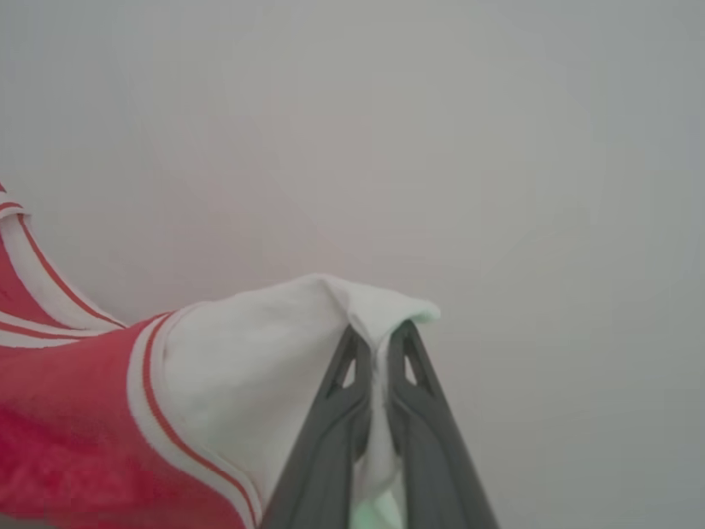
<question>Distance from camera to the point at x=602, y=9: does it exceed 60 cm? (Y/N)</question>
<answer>N</answer>
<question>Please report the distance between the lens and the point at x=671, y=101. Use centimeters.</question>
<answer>28.5 cm</answer>
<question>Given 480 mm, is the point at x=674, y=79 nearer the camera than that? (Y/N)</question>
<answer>Y</answer>
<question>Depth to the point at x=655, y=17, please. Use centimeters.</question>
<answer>27.5 cm</answer>
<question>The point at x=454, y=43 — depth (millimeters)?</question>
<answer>300 mm</answer>
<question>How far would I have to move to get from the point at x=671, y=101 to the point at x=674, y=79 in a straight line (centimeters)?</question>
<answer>1.4 cm</answer>
